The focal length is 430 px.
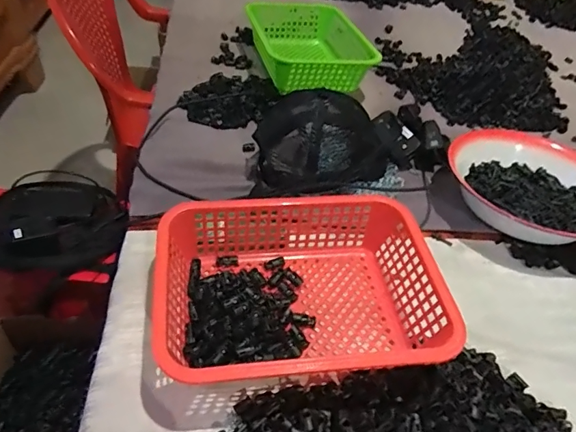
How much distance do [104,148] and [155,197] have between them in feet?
2.750

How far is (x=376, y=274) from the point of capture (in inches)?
21.98

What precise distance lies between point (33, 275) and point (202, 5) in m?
0.724

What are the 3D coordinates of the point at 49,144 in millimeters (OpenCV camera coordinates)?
(-812, -243, 1410)

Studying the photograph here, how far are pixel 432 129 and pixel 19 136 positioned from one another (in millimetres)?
1246

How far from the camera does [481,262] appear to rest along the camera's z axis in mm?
618

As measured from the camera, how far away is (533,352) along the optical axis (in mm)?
533

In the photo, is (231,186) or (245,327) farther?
(231,186)

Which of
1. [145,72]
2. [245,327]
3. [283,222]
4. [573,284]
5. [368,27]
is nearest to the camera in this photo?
[245,327]

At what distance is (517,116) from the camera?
891 millimetres

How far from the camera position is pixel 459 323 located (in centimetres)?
43.4

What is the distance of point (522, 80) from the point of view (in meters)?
0.919

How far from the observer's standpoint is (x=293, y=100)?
659 mm

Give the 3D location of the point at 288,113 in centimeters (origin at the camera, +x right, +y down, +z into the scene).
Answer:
(-0.1, -15.8, 67.3)

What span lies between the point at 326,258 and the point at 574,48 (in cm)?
107.9

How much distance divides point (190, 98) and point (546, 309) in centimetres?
62.8

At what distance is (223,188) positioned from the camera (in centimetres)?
62.9

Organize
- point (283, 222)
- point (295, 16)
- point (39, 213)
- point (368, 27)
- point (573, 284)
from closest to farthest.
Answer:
point (283, 222)
point (573, 284)
point (39, 213)
point (295, 16)
point (368, 27)

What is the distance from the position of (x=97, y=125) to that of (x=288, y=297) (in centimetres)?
119.8

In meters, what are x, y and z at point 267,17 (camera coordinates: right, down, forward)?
(-0.047, -0.426, 0.943)

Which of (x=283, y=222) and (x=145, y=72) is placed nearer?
(x=283, y=222)

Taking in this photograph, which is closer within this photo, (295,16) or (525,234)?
(525,234)

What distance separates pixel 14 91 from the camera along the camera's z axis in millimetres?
1232
